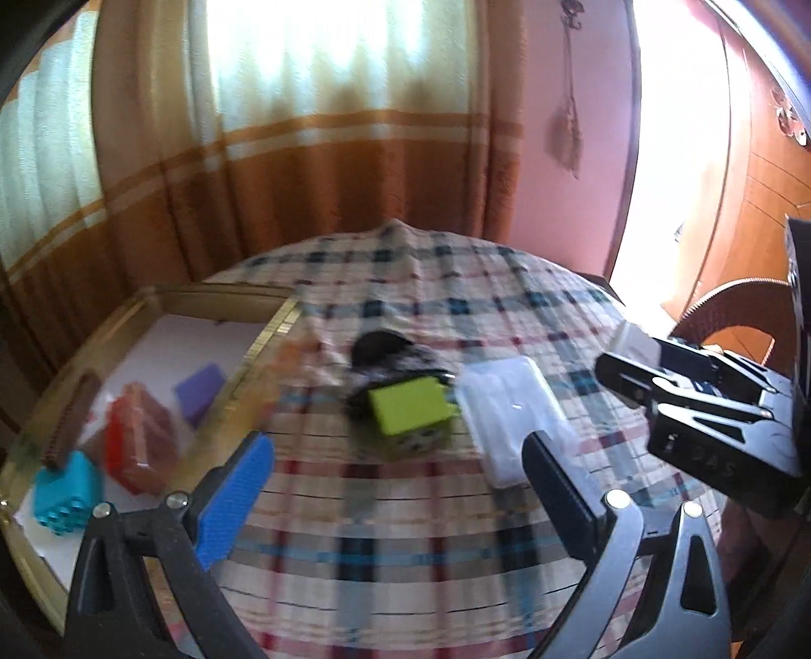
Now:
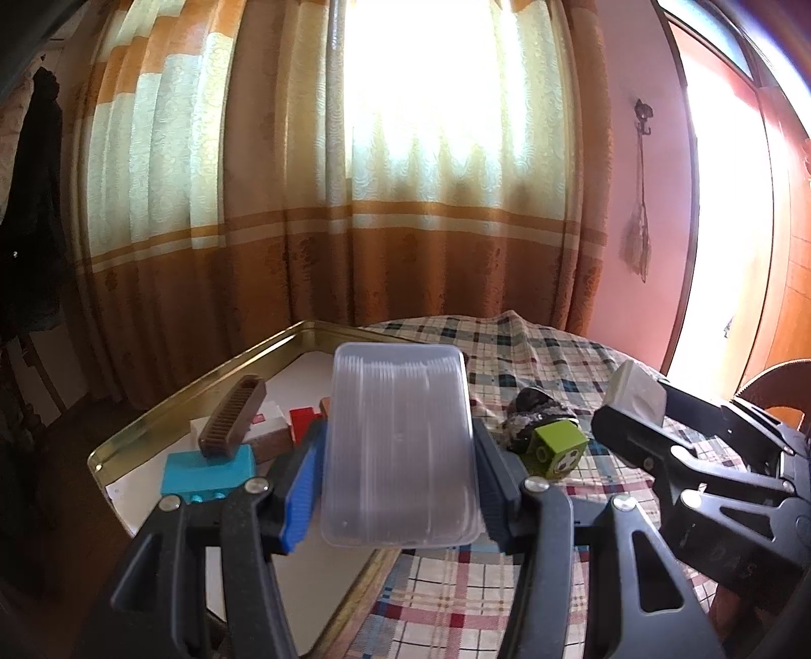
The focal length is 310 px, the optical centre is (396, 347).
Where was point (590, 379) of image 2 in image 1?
[490, 295]
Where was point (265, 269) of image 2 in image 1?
[151, 228]
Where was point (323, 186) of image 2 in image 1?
[194, 127]
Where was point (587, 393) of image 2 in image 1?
[483, 314]
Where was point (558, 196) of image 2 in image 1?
[460, 88]
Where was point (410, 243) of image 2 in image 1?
[292, 163]
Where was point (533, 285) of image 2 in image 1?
[439, 187]
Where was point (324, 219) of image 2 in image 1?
[200, 160]
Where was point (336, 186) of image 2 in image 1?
[206, 123]
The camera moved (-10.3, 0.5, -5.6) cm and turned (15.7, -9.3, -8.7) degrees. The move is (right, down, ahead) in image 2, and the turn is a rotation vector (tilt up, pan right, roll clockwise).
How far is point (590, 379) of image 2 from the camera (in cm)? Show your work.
In image 1: (490, 295)
Lens distortion: too large to triangulate
Depth: about 33.3 cm
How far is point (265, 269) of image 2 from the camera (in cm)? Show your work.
In image 1: (151, 228)
Lens distortion: too large to triangulate
Depth: about 69.1 cm
